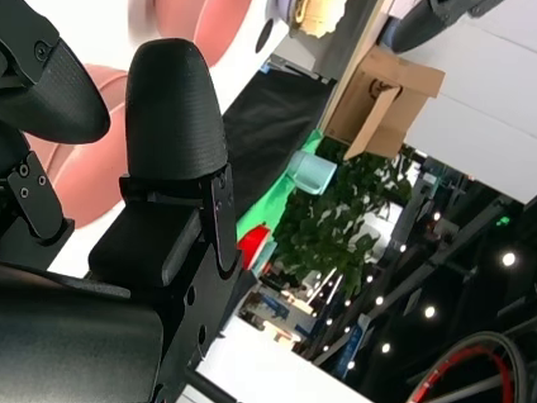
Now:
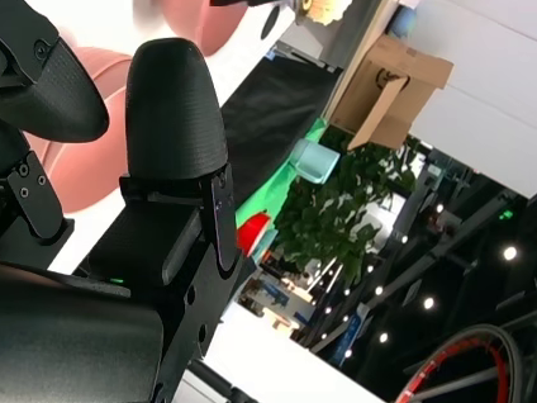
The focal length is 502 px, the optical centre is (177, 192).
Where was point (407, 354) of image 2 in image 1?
[410, 364]
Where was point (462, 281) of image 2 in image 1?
[462, 289]
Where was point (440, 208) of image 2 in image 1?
[437, 216]
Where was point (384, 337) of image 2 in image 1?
[386, 348]
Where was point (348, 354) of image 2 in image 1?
[351, 365]
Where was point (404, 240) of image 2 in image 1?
[403, 249]
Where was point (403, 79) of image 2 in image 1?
[396, 88]
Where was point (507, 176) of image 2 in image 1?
[502, 182]
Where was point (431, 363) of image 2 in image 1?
[434, 372]
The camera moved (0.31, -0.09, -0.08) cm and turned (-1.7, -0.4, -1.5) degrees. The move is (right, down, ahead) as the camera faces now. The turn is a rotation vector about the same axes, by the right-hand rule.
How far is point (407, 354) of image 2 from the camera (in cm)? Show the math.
In image 1: (410, 364)
Lens distortion: small
Without the rotation = (410, 364) rotated by (1.7, 0.4, 1.5) degrees = (408, 354)
Parallax in x = 408 - 407 = 1 px, too small to triangulate
Depth by eye ≈ 485.2 cm
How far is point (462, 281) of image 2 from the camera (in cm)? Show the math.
In image 1: (462, 289)
Lens distortion: small
Without the rotation = (462, 289) rotated by (1.7, 0.4, 1.5) degrees = (463, 281)
Parallax in x = 463 - 462 = 1 px, too small to triangulate
Depth by eye ≈ 454.2 cm
